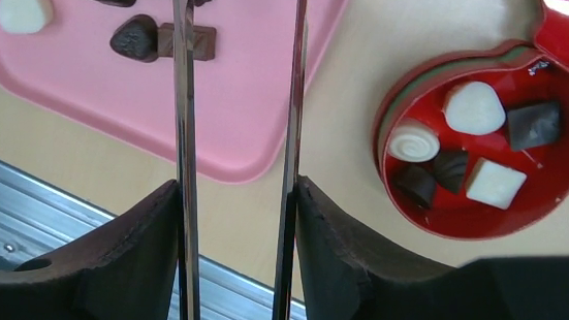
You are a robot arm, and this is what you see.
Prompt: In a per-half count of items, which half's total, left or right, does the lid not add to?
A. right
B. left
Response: B.

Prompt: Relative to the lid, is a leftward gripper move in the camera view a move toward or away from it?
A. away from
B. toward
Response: A.

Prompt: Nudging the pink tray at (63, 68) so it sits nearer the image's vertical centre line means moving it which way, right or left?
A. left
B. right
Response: B.

